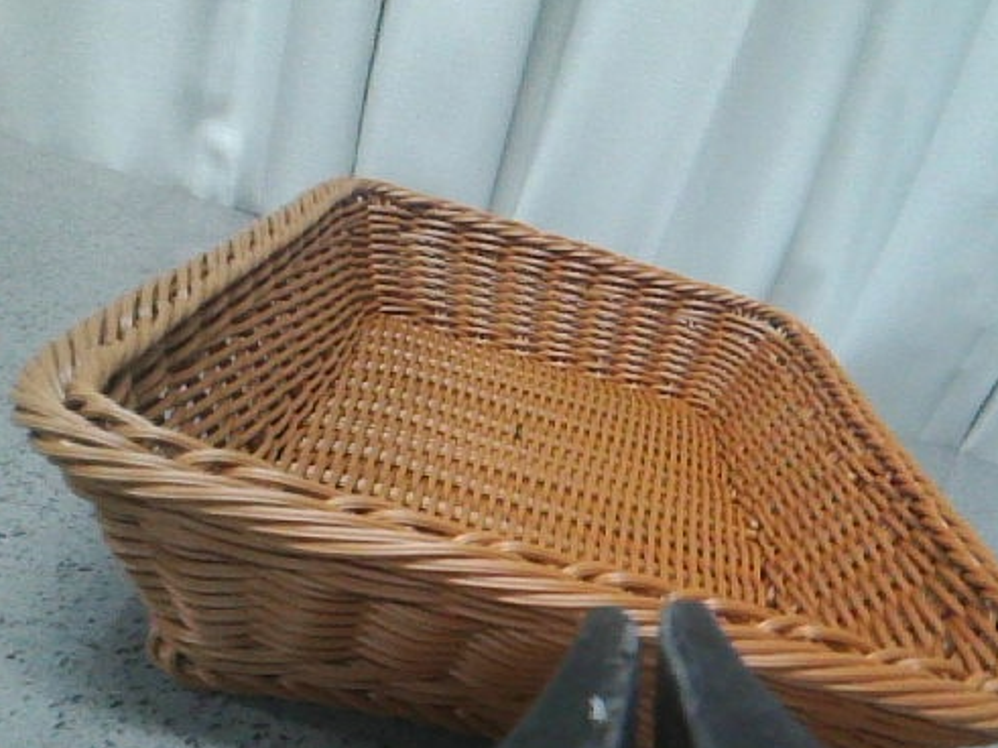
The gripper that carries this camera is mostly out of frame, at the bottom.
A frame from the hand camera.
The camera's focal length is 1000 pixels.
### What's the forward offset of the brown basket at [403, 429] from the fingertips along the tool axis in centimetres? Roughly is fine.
24

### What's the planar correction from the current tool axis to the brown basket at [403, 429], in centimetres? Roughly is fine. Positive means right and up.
-8, -5

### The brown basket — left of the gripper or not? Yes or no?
yes

